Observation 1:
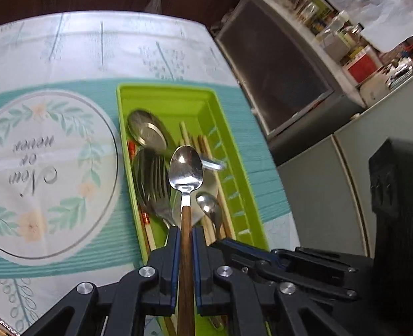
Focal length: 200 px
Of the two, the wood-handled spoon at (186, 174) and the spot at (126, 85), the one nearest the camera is the wood-handled spoon at (186, 174).
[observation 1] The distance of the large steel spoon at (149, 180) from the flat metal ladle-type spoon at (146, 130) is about 7.0 cm.
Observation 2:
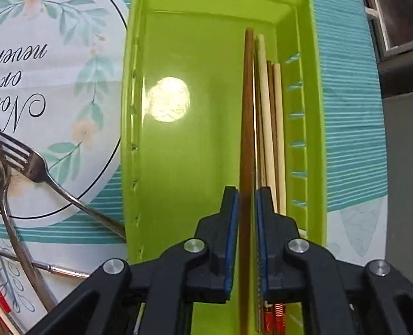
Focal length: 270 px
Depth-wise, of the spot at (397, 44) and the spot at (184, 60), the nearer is the spot at (184, 60).
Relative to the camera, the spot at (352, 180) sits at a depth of 20.7 cm.
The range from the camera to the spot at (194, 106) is 17.6 cm.
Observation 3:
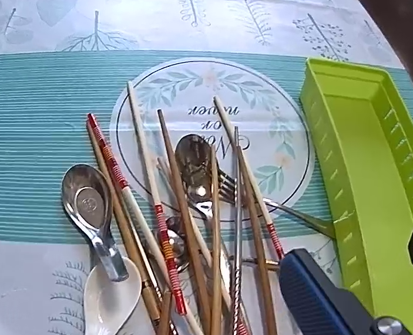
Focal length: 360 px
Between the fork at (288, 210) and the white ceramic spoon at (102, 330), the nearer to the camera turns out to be the white ceramic spoon.
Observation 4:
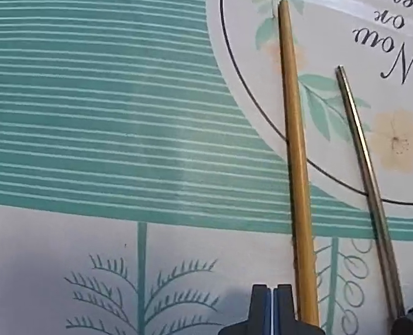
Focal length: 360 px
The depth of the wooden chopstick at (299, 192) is 14.4 cm.
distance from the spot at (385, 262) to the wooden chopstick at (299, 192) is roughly 5.4 cm
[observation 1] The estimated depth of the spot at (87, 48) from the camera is 24.3 cm.
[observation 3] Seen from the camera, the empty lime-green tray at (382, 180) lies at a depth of 35.2 cm.
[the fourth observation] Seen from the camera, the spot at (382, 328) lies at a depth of 14.2 cm.
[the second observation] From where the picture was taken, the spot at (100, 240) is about 17.3 cm away.
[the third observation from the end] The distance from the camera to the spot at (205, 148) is 17.9 cm.
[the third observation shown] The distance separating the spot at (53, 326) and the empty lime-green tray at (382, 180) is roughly 33.4 cm.
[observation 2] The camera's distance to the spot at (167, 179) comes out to 17.6 cm.
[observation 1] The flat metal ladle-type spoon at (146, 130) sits 21.4 cm from the camera.
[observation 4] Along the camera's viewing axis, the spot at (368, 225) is 14.8 cm out.
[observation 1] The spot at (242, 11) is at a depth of 66.6 cm.
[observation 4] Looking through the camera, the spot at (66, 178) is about 13.6 cm away.
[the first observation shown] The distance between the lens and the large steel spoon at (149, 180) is 17.0 cm.
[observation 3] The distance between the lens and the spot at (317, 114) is 35.0 cm.
